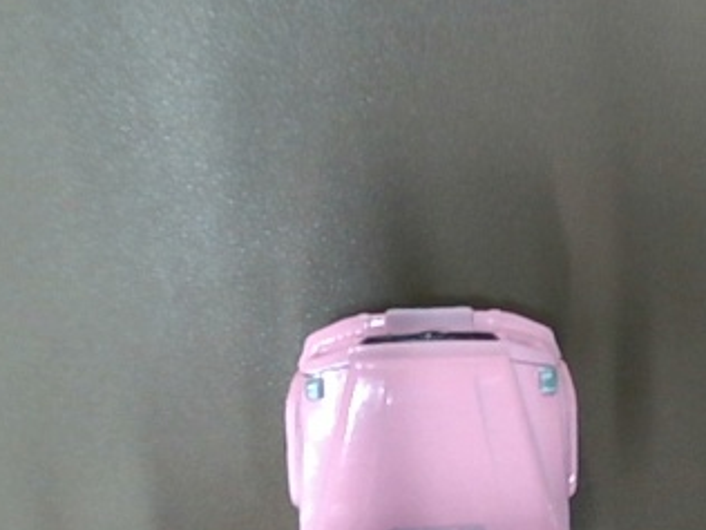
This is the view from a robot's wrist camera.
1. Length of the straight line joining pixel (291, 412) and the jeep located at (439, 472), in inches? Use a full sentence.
Measured point to point, pixel (291, 412) and the jeep located at (439, 472) are 1.1 inches apart.
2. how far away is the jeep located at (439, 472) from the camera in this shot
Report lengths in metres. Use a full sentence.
The depth of the jeep located at (439, 472) is 0.136 metres.
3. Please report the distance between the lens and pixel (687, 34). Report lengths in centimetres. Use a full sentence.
Along the camera's viewing axis, pixel (687, 34) is 15.4 centimetres out.
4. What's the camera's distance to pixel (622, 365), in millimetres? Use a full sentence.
From the viewpoint of this photo, pixel (622, 365) is 160 millimetres away.
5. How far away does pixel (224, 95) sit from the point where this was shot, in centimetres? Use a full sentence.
Looking through the camera, pixel (224, 95) is about 16.2 centimetres away.
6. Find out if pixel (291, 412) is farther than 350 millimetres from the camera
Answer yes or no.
No
